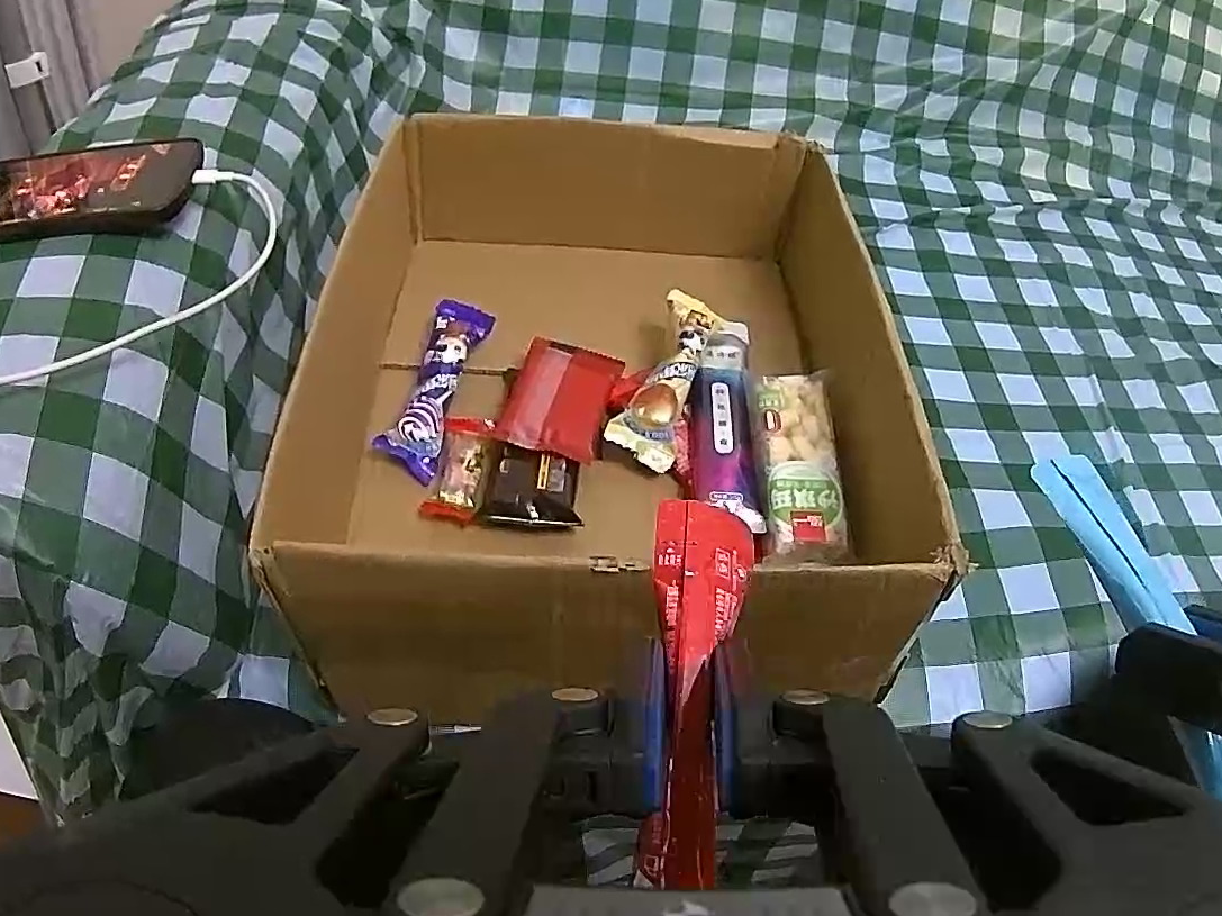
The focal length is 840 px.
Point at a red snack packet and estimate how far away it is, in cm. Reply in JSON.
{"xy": [555, 410], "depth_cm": 43.2}
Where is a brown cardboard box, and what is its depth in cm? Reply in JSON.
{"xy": [568, 228], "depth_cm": 55.3}
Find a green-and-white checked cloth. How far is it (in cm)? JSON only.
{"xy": [1049, 25], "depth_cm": 72.1}
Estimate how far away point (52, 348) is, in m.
0.286
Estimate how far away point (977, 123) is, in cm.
76.1
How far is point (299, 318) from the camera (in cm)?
49.2
